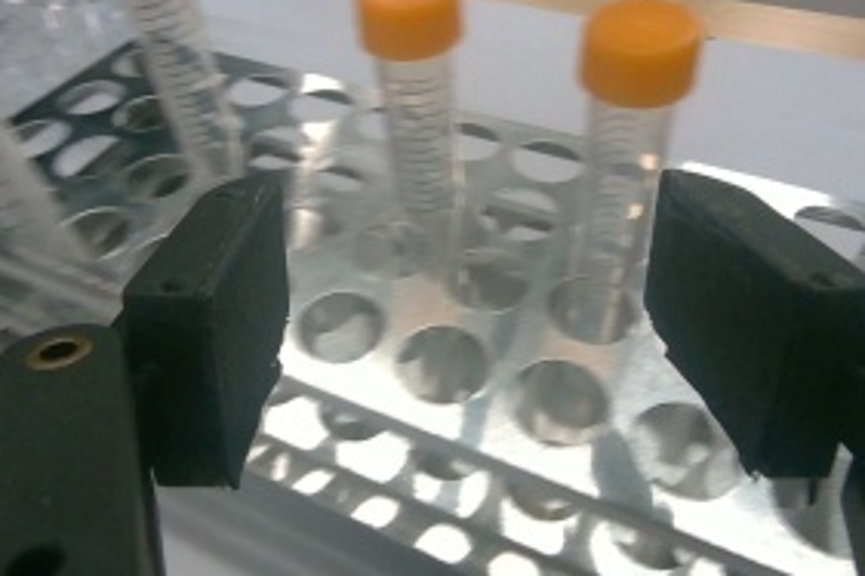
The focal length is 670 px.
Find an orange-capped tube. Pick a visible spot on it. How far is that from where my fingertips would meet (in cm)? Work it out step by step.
Where the fingertips would meet: pixel (474, 266), depth ≈ 11.2 cm
Orange-capped tube: pixel (641, 47), depth ≈ 11.3 cm
Ahead = object depth − fingertip depth = 11.3 − 11.2 = 0.1 cm
Right of the fingertips ≈ 2.9 cm
Down from the fingertips ≈ -3.7 cm
Total distance = √(ahead² + right² + down²) = √(0.1² + 2.9² + (-3.7)²) = 4.7 cm
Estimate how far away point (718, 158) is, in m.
0.296
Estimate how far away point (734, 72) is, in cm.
34.8
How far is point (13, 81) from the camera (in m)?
0.323
